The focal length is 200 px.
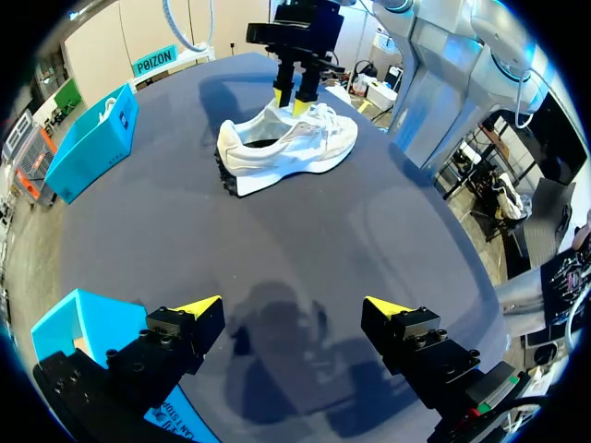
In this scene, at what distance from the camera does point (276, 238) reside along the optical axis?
297 mm

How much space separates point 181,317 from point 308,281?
0.723ft

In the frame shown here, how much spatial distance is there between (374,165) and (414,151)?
1.507 ft

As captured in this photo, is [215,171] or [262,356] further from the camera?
[215,171]

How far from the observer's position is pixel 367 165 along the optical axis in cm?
38.2

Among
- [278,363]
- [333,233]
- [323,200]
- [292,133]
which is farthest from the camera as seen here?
[323,200]

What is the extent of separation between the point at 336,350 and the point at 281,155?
29.8cm

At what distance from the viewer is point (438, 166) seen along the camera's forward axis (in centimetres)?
66.1

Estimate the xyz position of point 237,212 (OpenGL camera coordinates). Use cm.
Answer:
(-9.2, 2.2, -31.2)

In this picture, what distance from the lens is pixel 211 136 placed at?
0.394 m

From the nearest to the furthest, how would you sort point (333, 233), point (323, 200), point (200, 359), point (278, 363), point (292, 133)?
point (200, 359) < point (278, 363) < point (292, 133) < point (333, 233) < point (323, 200)

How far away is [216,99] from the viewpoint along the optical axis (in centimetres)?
47.8

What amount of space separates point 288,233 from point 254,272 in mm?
79

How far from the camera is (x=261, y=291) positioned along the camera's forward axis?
0.261 m

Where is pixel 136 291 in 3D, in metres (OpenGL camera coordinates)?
(-0.264, -0.109, -0.234)

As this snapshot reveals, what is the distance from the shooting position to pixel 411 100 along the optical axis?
0.531m

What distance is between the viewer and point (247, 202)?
321 mm

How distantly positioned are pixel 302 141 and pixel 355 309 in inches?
10.53

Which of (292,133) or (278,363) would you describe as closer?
(278,363)

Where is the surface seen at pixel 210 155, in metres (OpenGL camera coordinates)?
(-0.177, 0.149, -0.366)

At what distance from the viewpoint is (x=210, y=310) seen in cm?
8.8

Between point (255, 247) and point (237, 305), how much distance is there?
89 millimetres

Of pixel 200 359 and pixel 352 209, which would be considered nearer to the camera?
pixel 200 359
